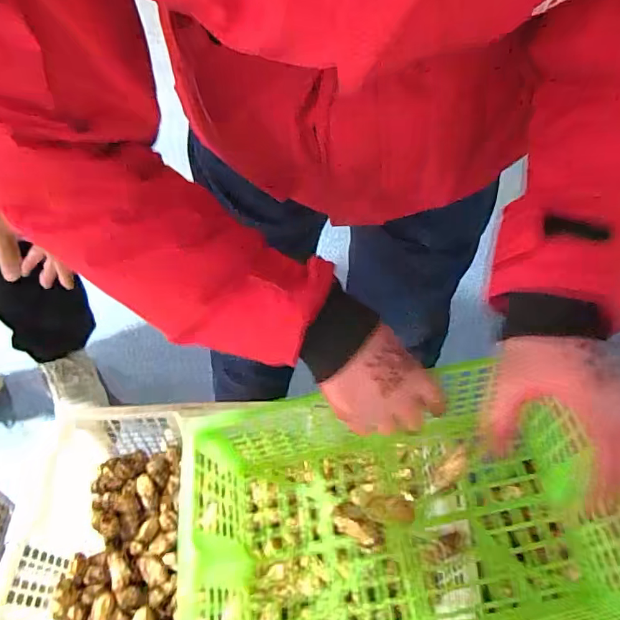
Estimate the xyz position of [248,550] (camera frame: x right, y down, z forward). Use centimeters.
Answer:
(-5.7, 22.7, 45.0)

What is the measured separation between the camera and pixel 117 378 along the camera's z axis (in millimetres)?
1123

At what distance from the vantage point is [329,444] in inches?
19.33

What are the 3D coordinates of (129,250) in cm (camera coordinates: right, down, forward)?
(-12.4, -4.1, 33.6)

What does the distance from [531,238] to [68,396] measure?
996 mm

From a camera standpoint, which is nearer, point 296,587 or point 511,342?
point 511,342

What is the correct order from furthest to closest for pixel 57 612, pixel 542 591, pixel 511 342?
pixel 57 612 → pixel 542 591 → pixel 511 342

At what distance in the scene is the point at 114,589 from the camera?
1.760 ft

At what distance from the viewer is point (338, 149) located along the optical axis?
388 mm

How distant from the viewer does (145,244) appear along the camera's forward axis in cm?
33.8

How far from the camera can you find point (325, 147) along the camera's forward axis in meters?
0.386

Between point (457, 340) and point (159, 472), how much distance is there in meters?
0.475

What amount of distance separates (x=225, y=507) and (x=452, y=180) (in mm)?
385

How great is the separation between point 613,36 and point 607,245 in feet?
0.429

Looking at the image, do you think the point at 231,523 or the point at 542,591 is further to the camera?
the point at 231,523

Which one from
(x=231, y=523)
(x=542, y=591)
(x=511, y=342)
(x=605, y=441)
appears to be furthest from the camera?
(x=231, y=523)

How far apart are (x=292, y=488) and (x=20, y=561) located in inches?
11.37

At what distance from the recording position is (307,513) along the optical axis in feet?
1.521

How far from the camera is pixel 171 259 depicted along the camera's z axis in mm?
348

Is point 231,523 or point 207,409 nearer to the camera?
point 231,523

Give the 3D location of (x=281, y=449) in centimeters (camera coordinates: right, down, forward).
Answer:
(-2.8, 14.4, 48.8)

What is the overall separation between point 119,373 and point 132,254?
2.854ft

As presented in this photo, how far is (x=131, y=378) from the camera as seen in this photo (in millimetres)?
1135
